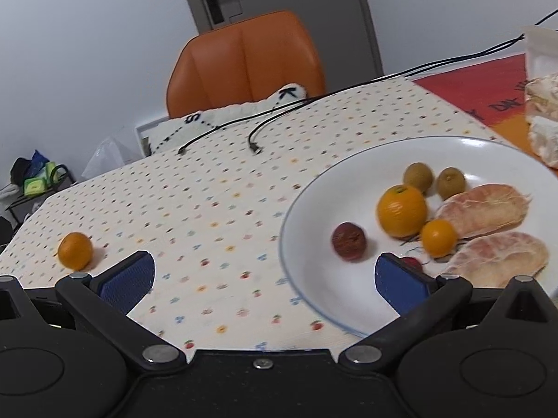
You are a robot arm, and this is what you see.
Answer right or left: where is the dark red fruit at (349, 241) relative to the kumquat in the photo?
left
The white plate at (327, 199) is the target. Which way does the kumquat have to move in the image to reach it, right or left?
left
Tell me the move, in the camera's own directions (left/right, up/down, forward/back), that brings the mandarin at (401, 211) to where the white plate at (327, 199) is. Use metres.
left by 0.04m, up by 0.00m and forward by 0.05m
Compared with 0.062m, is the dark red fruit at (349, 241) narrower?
yes
